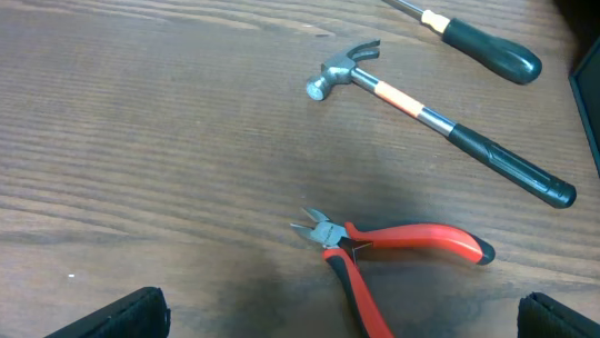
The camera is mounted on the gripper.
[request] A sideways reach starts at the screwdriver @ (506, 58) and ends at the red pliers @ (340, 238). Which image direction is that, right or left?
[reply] left
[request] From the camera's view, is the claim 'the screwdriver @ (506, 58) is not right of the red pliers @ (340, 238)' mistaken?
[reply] yes
